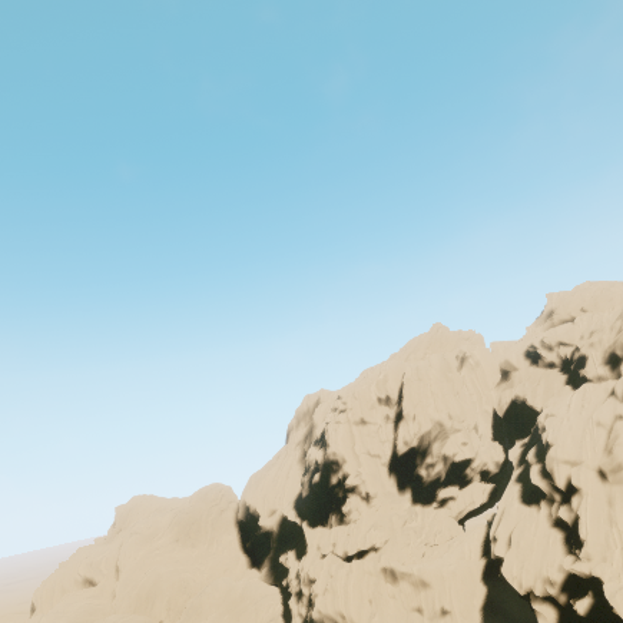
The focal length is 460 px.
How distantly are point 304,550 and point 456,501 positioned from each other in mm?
21032

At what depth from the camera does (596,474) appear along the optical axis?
143 feet

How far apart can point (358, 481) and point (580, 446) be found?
2288 cm

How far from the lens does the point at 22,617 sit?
176 ft

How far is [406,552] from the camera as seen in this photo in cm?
5218

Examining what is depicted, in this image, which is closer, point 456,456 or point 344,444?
point 344,444

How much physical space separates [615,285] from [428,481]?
136 feet

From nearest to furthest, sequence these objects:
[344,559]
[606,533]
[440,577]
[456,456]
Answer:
[606,533], [440,577], [344,559], [456,456]

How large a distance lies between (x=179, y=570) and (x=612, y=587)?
187ft

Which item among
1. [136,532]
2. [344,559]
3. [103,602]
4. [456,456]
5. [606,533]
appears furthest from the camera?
[136,532]

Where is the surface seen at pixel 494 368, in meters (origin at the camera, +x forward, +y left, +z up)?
(70.72, -26.42, -9.17)

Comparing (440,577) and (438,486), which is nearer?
(440,577)

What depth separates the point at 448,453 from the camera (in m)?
58.7

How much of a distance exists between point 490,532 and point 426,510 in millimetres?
11404

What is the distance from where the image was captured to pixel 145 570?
65.0 meters

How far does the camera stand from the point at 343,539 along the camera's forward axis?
174 feet

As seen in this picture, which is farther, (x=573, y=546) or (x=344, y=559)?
(x=344, y=559)

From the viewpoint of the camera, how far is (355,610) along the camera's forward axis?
4710 cm

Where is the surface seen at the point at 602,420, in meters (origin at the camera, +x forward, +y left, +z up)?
(47.03, -27.56, -10.99)

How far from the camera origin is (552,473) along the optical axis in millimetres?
47322

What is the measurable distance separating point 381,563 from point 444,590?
6.55 m

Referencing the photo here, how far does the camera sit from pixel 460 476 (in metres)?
60.7

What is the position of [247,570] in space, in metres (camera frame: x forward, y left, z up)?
(71.23, 10.78, -43.39)
